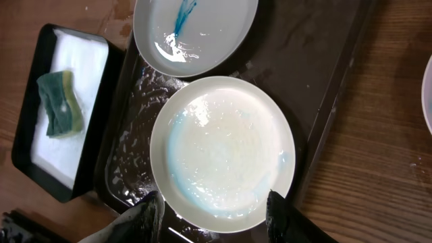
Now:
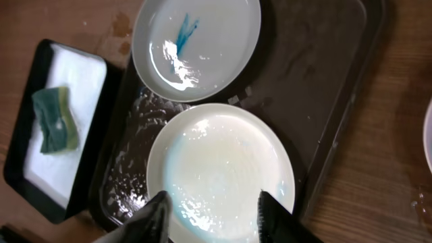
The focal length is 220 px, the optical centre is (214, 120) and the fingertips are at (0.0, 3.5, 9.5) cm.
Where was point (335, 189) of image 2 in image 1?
[334, 155]
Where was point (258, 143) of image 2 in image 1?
[259, 114]
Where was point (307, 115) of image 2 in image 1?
[306, 84]
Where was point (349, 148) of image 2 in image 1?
[348, 114]
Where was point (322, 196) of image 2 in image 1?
[322, 162]
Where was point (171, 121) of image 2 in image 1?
[172, 97]
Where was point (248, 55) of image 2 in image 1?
[247, 28]
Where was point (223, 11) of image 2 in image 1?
out of view
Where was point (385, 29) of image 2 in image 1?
out of view
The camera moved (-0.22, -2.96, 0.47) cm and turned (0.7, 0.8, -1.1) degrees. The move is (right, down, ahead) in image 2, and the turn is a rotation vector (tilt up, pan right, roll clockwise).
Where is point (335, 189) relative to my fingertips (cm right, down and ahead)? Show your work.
Match in image 1: (334, 155)
Lens distortion: small
Without the rotation = (334, 155) rotated by (-0.7, -0.8, 1.1) degrees = (330, 160)
Parallax in y = 160 - 189 = -29 px
Pixels from centre = 160 - 120 = 40 px
Depth = (focal length * move down - pixels from centre * move ahead) / parallax = (220 * (-2.96) - 40 * 0.47) / (-29) = (-651.2 - 18.8) / (-29) = -670 / (-29) = 23.1 cm
Right of the camera ≈ 12.9 cm
Down from the camera ≈ 7.3 cm
From the fingertips = (right, down, depth) - fingertips = (12.9, 7.3, 23.1) - (0.0, 3.5, 9.5) = (12.9, 3.8, 13.6) cm
Between the fingers? no
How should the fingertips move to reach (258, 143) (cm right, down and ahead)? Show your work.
Match in image 1: (259, 114)
Lens distortion: small
Without the rotation = (259, 114) rotated by (-0.7, -0.8, 1.1) degrees = (256, 118)
Parallax in y = 118 - 143 = -25 px
Pixels from centre = 118 - 120 = -2 px
Depth = (focal length * move down - pixels from centre * move ahead) / parallax = (220 * (-2.96) - (-2) * 0.47) / (-25) = (-651.2 - (-0.94)) / (-25) = -650.26 / (-25) = 26.0 cm
Right of the camera = (x - centre x) * depth / focal length = (258 - 214) * 26.0 / 220 = 5.2 cm
Down from the camera = (y - centre y) * depth / focal length = (143 - 120) * 26.0 / 220 = 2.7 cm
From the fingertips = (right, down, depth) - fingertips = (5.2, 2.7, 26.0) - (0.0, 3.5, 9.5) = (5.2, -0.8, 16.5) cm
Between the fingers? no
